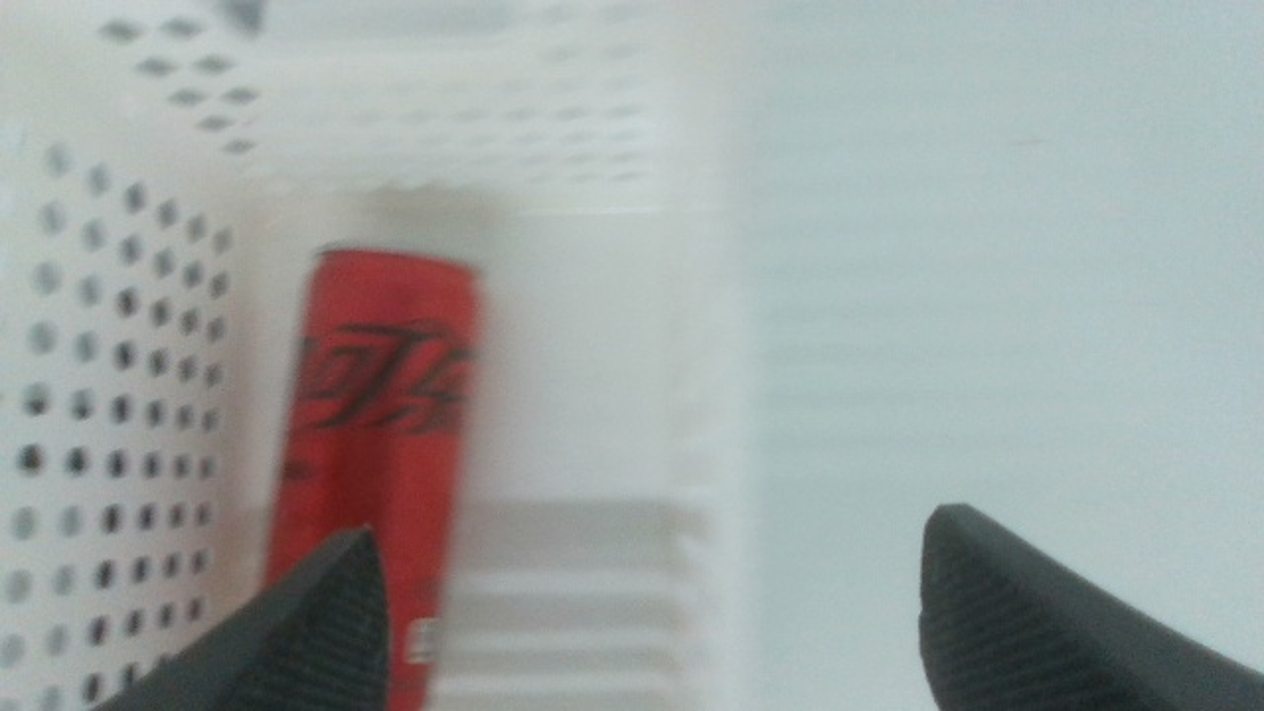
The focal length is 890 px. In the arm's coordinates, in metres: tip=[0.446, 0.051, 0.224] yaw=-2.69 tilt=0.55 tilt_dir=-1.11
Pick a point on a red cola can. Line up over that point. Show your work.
Red cola can: pixel (392, 303)
Where the gripper would land: (654, 549)
Error right in the image ≈ -0.072 m
Error up in the image ≈ 0.072 m
Image right, in the arm's axes = (cos(yaw), sin(yaw)) = (cos(-2.69), sin(-2.69)) = (-0.900, -0.436)
Image up, in the arm's axes = (-sin(yaw), cos(yaw)) = (0.436, -0.900)
Move = error right * image right + error up * image up = -0.072 * (-0.900, -0.436) + 0.072 * (0.436, -0.900) = (0.096, -0.033) m
Goal = tip + move = (0.446, 0.051) + (0.096, -0.033) = (0.542, 0.018) m
Length of the move = sqrt(0.096^2 + (-0.033)^2) = 0.102 m
Lined up before moving (within 0.02 m)? 0.102 >= 0.02, so no
